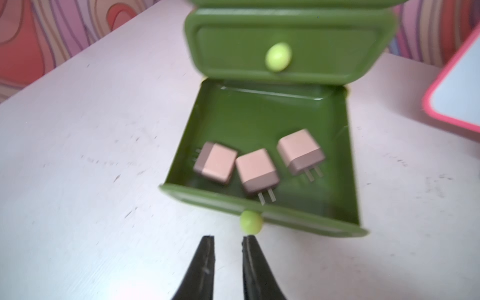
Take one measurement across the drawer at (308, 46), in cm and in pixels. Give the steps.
Physical size ≈ 18.4 cm
Edge pixels: (188, 45), (385, 47)
Size in the image = √((385 − 188)² + (47 − 45)²) = 197 px
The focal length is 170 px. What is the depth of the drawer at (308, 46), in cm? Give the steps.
Depth = focal length × physical size / size in the image = 170 × 18.4 / 197 = 15.9 cm
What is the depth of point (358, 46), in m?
0.152
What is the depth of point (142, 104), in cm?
30.1
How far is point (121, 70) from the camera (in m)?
0.347
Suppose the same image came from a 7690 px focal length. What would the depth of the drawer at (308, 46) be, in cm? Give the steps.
Depth = focal length × physical size / size in the image = 7690 × 18.4 / 197 = 718.3 cm
